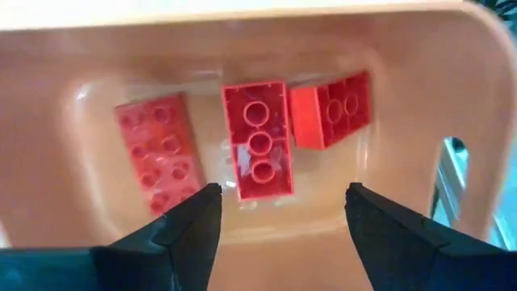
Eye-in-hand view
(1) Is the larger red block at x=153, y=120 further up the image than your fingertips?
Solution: Yes
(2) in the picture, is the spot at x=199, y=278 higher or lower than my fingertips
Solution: Lower
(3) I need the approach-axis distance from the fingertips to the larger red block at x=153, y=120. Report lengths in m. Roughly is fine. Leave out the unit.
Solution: 0.04
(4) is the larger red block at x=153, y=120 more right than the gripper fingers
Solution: No
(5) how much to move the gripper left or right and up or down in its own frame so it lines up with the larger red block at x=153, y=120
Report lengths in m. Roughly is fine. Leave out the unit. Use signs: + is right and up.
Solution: -0.07, 0.02
